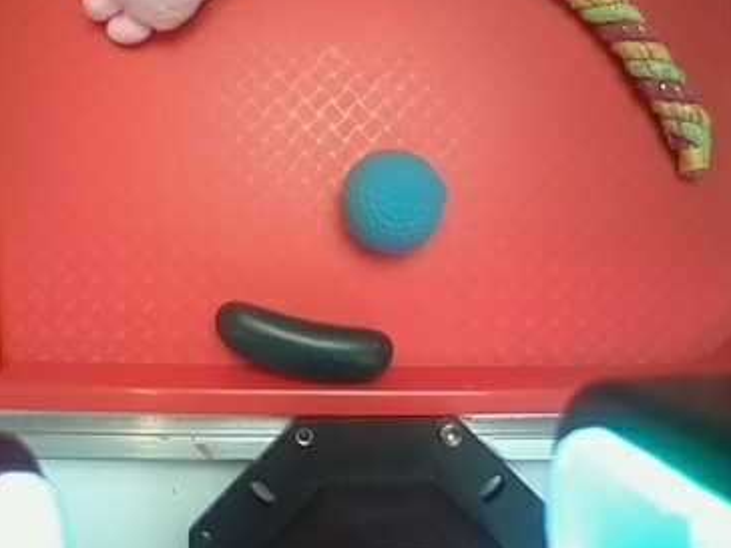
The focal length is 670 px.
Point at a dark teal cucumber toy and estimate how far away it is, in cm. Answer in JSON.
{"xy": [304, 342], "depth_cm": 26.1}
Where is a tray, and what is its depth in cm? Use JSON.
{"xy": [209, 155], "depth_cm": 28.2}
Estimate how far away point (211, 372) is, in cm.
27.3
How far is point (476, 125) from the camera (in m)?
0.286
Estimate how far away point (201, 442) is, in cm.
27.8
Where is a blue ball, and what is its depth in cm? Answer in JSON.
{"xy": [394, 201], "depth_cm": 24.6}
